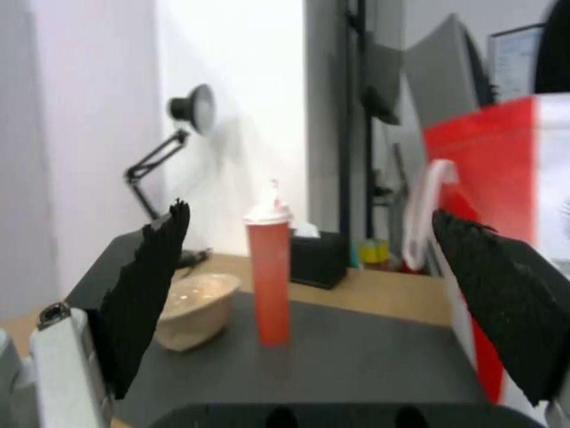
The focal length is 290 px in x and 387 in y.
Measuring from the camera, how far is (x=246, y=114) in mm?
1055

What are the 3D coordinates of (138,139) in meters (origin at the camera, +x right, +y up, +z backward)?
(-0.644, 0.240, -1.238)

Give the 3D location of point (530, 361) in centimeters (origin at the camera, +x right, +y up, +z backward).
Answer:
(6.5, -2.9, -7.7)

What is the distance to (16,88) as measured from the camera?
996 millimetres

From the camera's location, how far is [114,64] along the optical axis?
116.5 cm

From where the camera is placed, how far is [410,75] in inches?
72.53

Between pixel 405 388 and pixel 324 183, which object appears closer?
pixel 405 388

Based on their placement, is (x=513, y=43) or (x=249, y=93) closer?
(x=249, y=93)

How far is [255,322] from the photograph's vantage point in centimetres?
61.9

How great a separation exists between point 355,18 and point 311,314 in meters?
0.82

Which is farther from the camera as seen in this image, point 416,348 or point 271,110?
point 271,110

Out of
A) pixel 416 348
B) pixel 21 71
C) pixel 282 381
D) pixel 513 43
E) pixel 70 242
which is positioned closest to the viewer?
pixel 282 381

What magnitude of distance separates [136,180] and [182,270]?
30.4 cm

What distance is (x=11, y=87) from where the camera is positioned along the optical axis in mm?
984

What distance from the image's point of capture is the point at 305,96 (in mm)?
949

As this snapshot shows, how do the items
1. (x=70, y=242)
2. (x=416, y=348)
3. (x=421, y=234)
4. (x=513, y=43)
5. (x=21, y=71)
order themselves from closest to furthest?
(x=421, y=234) < (x=416, y=348) < (x=21, y=71) < (x=70, y=242) < (x=513, y=43)

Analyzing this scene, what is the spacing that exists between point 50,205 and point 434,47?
1.93 m

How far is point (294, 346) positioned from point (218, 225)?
0.71 m

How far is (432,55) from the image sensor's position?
1639 mm

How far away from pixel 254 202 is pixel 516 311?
1008 mm

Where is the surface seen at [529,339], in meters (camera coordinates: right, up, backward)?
(0.064, -0.025, -0.076)

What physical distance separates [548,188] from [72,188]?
4.552 feet

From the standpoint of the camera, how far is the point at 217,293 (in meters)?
0.63
